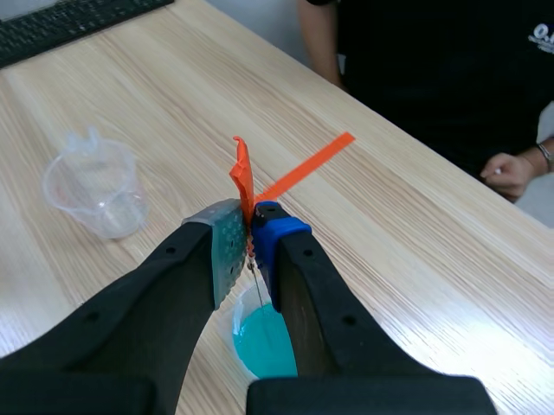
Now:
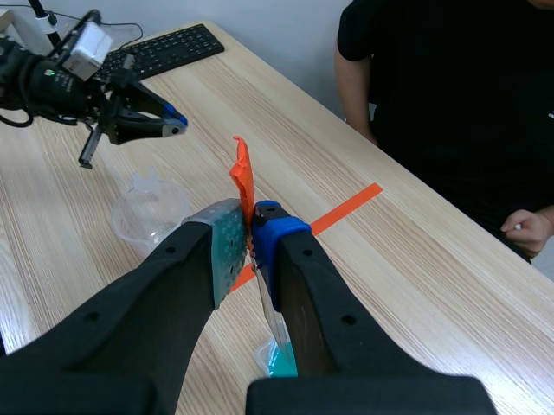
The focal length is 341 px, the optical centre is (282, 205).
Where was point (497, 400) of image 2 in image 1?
[486, 348]
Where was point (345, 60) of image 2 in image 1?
[309, 5]
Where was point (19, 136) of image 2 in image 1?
out of view
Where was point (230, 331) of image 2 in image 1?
hidden
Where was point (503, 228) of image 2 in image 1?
[482, 174]
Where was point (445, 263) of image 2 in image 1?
[426, 210]
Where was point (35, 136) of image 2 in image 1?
out of view
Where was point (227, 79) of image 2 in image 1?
[180, 32]
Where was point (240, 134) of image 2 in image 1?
[196, 90]
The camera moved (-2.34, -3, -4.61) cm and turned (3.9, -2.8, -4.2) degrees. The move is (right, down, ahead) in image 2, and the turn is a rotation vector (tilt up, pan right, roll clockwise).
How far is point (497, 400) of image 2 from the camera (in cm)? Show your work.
In image 1: (486, 348)
Lens distortion: small
Without the rotation = (486, 348) rotated by (-3.9, 2.8, 4.2) degrees = (504, 398)
Disparity in x = 504 - 497 = 7 px, too small to triangulate
Depth by eye ≈ 37.1 cm
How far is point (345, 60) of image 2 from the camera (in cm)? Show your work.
In image 1: (309, 5)
Lens distortion: small
Without the rotation = (309, 5) rotated by (-3.9, 2.8, 4.2) degrees = (338, 37)
Disparity in y = 37 - 60 = -23 px
Pixels from centre = 37 - 205 = -168 px
Depth = (focal length * move down - pixels from centre * move ahead) / disparity = (341 * (-3) - (-168) * (-4.61)) / (-23) = (-1023 - 774.48) / (-23) = -1797.48 / (-23) = 78.2 cm
